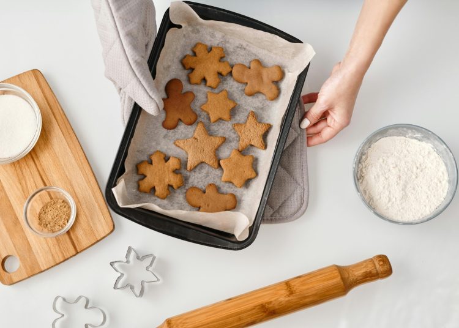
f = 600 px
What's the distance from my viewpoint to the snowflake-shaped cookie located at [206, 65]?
about 1.046 metres
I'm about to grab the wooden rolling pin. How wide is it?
about 0.048 metres
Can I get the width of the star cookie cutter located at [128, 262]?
about 0.086 metres
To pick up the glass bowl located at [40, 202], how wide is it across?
about 0.087 metres
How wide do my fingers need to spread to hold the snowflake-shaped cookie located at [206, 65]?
about 0.083 metres
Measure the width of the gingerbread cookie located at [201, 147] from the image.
about 0.080 metres
